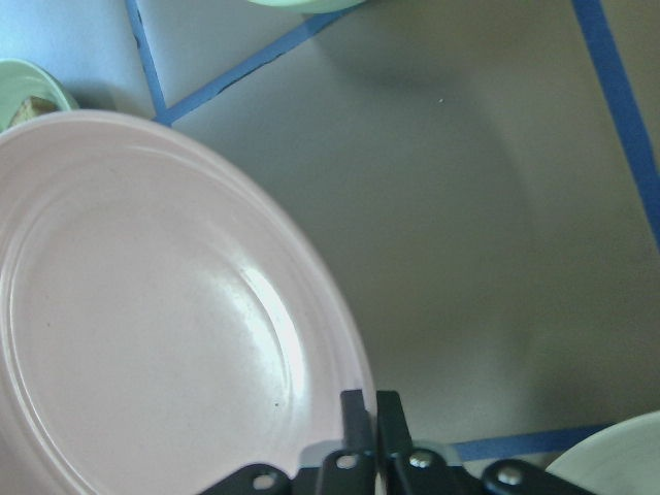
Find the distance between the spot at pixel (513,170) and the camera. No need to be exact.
22 cm.
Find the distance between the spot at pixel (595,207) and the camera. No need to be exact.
21 cm.
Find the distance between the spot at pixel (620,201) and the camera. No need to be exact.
20 cm.
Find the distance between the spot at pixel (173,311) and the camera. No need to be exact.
17 cm.
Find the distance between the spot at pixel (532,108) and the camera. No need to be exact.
22 cm.
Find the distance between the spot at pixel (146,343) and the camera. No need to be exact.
18 cm.
